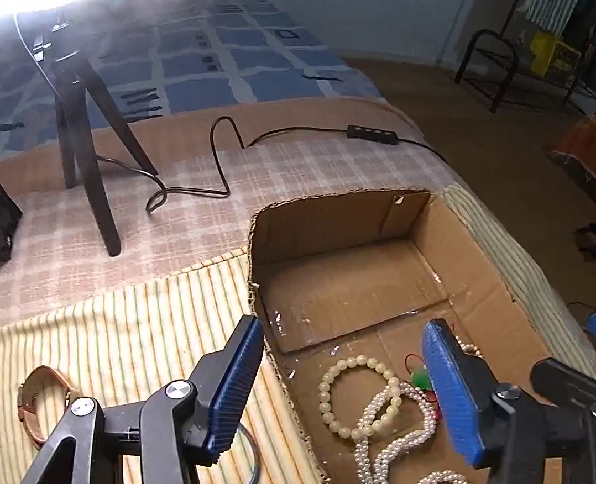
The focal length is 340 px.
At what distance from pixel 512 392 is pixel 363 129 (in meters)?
0.423

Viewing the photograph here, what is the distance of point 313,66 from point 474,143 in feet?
2.856

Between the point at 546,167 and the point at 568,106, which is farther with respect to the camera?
the point at 568,106

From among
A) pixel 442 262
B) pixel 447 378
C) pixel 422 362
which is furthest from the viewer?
pixel 442 262

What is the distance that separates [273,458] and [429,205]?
0.241 metres

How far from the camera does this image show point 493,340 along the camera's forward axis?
0.771ft

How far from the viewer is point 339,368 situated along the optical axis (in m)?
0.230

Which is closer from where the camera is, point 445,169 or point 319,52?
point 445,169

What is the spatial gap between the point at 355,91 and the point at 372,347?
0.488 metres

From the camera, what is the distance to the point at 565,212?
39.30 inches

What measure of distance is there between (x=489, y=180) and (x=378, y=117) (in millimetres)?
769

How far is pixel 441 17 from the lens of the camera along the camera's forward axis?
1.522 m

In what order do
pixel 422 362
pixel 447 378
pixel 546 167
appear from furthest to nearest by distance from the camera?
pixel 546 167, pixel 422 362, pixel 447 378

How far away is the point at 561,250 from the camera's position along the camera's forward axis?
86.0cm

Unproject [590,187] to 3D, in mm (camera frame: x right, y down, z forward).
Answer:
(1291, -244, 1095)

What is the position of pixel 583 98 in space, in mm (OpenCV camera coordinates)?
(2467, -1289, 2010)

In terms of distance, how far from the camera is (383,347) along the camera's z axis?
0.246 m

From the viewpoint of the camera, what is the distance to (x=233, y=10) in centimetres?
94.5

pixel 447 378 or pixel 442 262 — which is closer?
pixel 447 378

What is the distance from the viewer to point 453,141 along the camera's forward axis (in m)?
1.178

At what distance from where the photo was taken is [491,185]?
3.372ft

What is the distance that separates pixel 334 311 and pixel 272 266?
2.49 inches

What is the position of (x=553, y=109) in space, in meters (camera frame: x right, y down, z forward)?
(1.832, -0.983, 1.830)
